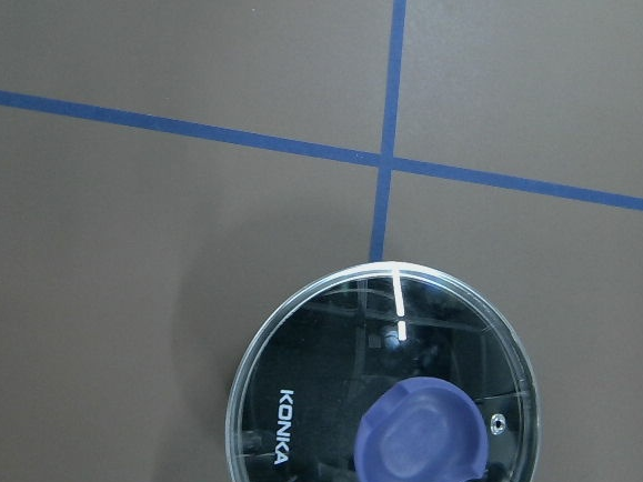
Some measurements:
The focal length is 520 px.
[request] depth from camera for point [41, 333]
No need to be exact.
[reply] approximately 33 cm
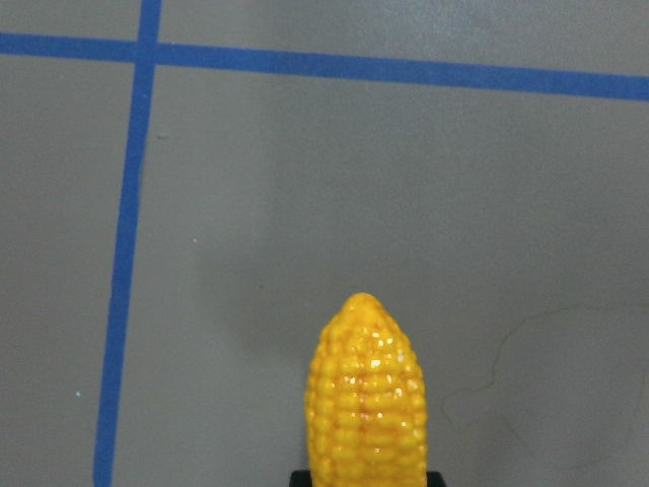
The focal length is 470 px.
[request] depth from camera for point [269, 141]
No need to be exact.
[reply] approximately 22 cm
